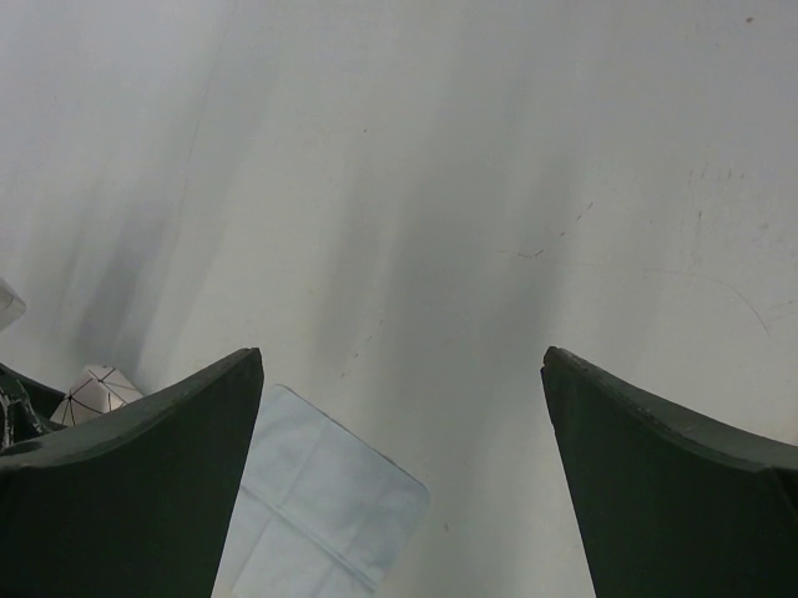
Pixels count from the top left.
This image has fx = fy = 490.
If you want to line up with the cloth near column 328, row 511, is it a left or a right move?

left

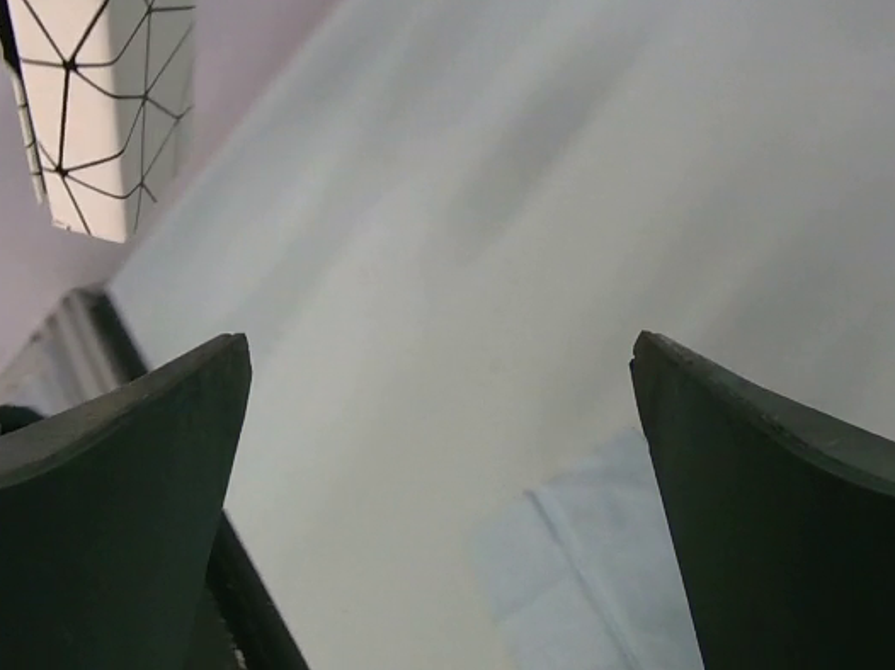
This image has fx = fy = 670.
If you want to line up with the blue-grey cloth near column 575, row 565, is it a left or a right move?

right

